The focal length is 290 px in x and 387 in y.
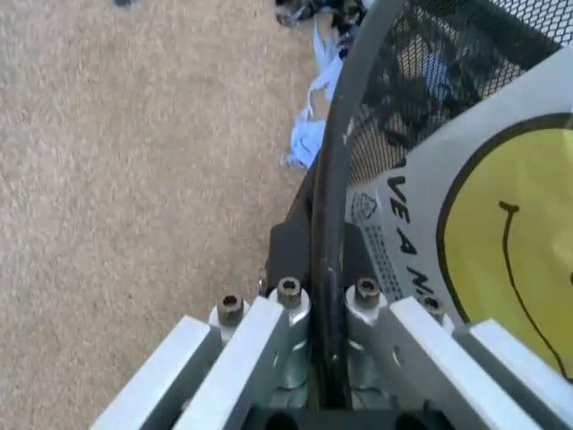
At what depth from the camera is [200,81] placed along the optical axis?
365 mm

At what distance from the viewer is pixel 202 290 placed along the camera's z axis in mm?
355

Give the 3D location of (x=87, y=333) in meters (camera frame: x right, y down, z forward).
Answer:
(-0.225, 0.098, 0.328)

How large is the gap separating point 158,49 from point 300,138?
0.195 meters

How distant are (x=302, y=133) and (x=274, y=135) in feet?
0.121

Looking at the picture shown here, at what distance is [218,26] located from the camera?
0.372 metres

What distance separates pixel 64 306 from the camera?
325mm

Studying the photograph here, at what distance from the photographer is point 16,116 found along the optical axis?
0.323 metres

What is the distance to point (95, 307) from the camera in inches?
13.02

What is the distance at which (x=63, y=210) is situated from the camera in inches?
12.92

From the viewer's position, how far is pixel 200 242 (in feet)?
1.173

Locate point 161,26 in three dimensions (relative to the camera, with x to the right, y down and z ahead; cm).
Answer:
(-15.3, -17.9, 35.8)

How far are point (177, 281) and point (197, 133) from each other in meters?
0.139

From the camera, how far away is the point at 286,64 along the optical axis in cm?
38.8

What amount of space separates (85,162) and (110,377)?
189 millimetres

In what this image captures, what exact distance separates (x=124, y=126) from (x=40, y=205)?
11.1cm

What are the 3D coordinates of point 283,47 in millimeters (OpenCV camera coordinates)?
(-1, -172, 388)

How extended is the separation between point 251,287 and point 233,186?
0.320ft
